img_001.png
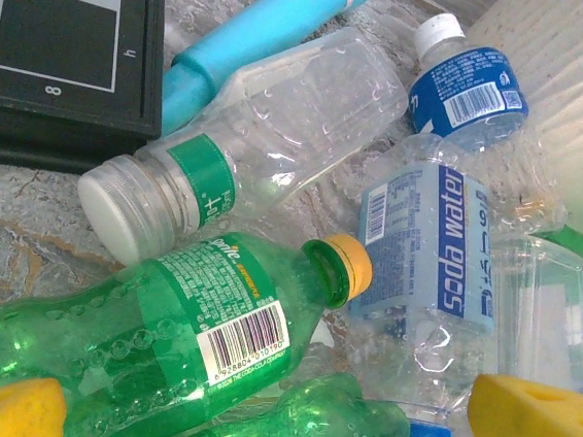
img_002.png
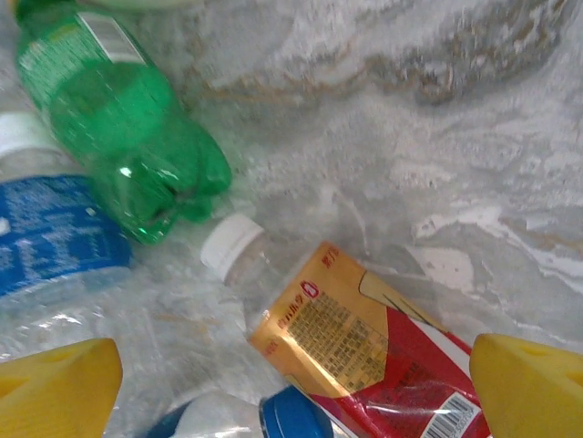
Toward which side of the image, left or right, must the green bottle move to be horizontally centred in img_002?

right

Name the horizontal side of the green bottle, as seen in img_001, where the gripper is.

right

